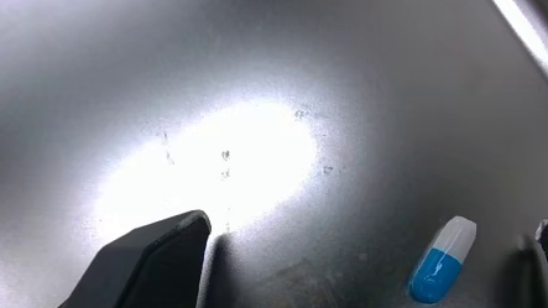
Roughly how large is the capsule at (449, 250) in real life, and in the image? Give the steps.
Real size ≈ 2.2 cm
Endpoints: (420, 301), (467, 220)
Size in pixels = sqrt((467 - 420)^2 + (301 - 220)^2) = 94 px
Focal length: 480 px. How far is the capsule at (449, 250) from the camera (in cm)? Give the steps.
Depth = focal length * real size / size in pixels = 480 * 2.2 / 94 = 11.2 cm
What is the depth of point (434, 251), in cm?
10.6
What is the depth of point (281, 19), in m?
0.13
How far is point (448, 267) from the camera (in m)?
0.10
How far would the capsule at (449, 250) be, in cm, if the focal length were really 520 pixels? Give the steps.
Depth = focal length * real size / size in pixels = 520 * 2.2 / 94 = 12.2 cm
